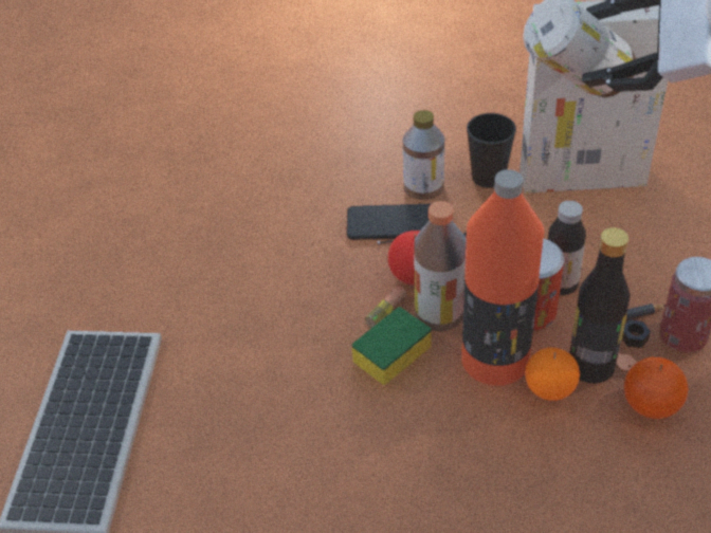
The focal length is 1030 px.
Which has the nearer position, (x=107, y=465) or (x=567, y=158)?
(x=107, y=465)

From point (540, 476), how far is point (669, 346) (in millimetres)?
265

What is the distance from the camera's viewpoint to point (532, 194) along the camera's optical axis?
1.568 metres

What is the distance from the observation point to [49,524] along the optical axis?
3.923ft

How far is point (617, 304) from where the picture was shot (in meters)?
1.213

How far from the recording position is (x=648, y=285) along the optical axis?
1.427 metres

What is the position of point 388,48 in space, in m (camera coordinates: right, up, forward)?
(0.060, 0.392, 1.856)

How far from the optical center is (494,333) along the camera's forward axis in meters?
1.248

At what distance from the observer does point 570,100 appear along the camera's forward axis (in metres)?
1.448

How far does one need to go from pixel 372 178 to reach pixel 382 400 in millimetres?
429

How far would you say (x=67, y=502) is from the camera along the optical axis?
47.67 inches

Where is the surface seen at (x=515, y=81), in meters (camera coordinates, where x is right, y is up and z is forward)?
(0.274, 0.315, 1.766)

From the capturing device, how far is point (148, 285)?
4.838 ft

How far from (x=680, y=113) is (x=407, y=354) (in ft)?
2.248

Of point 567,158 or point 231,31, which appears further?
point 231,31

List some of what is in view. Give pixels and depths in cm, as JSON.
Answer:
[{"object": "battery", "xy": [386, 306], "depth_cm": 139.7}, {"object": "bottle", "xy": [601, 311], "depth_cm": 121.7}, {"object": "phone", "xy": [385, 220], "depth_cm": 153.1}]

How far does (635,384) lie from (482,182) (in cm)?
45.1
